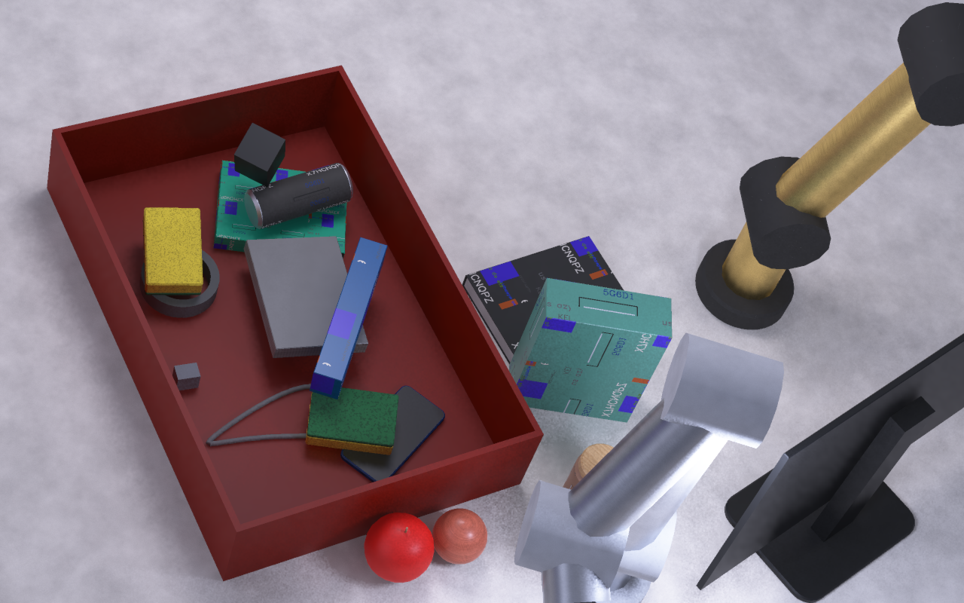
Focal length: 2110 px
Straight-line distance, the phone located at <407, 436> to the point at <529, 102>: 0.61 m.
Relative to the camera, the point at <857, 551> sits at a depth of 2.67 m.
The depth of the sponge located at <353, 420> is 2.57 m.
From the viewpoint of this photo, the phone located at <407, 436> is 2.61 m away.
